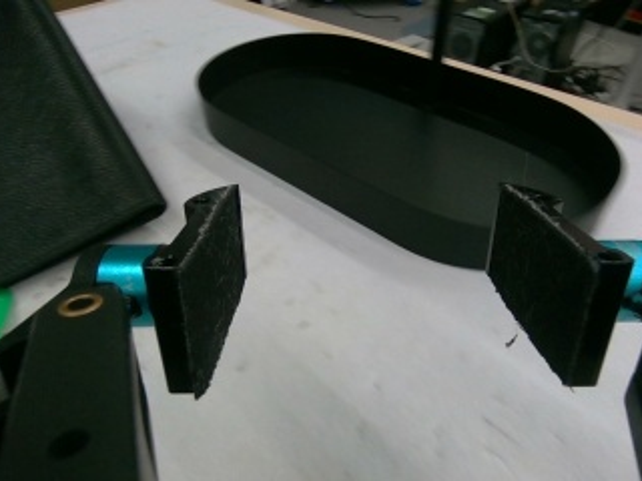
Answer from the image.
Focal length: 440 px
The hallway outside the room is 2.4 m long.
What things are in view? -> A black oval tray, a black leathery item, a white tabletop, gripper fingers and some equipment in the background are in view.
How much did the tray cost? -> Can't tell from the photo.
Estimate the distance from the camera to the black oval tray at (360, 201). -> 0.232 meters
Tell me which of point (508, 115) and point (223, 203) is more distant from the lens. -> point (508, 115)
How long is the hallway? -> The hallway is 2.4 m long.
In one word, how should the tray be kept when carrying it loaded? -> Level
